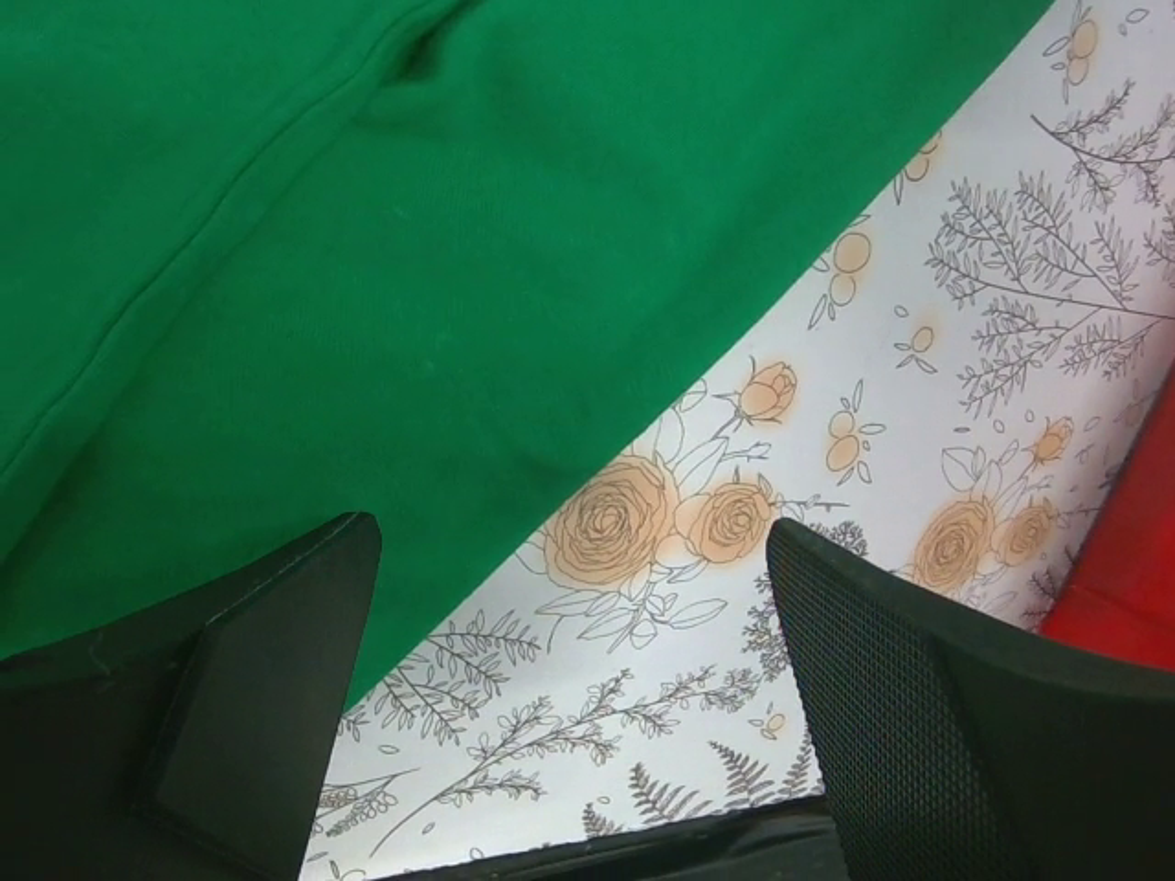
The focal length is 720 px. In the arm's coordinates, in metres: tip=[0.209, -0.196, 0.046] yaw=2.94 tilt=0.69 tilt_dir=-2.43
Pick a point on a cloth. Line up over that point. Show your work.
Cloth: pixel (593, 696)
Going straight down, the gripper lands at: (520, 490)
Offset right in the picture ≈ 0.024 m
Offset up in the picture ≈ -0.074 m
Picture right, in the arm's axes = (cos(yaw), sin(yaw)) = (cos(2.94), sin(2.94)) = (-0.980, 0.200)
Picture up, in the arm's axes = (-sin(yaw), cos(yaw)) = (-0.200, -0.980)
Move = offset right × picture right + offset up × picture up = 0.024 × (-0.980, 0.200) + (-0.074) × (-0.200, -0.980) = (-0.009, 0.077) m
New position = tip + move = (0.209, -0.196) + (-0.009, 0.077) = (0.200, -0.119) m
Length of the move = √((-0.009)² + 0.077²) = 0.078 m
Lined up before moving (within 0.02 m)? 0.078 ≥ 0.02, so no
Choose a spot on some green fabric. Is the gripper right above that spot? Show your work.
Green fabric: pixel (386, 257)
Going straight down, the gripper lands at: (520, 490)
Offset right in the picture ≈ -0.027 m
Offset up in the picture ≈ 0.055 m
Picture right, in the arm's axes = (cos(yaw), sin(yaw)) = (cos(2.94), sin(2.94)) = (-0.980, 0.200)
Picture up, in the arm's axes = (-sin(yaw), cos(yaw)) = (-0.200, -0.980)
Move = offset right × picture right + offset up × picture up = -0.027 × (-0.980, 0.200) + 0.055 × (-0.200, -0.980) = (0.015, -0.059) m
New position = tip + move = (0.209, -0.196) + (0.015, -0.059) = (0.224, -0.255) m
Length of the move = √(0.015² + (-0.059)²) = 0.061 m
Lined up (within 0.02 m)? 0.061 ≥ 0.02, so no
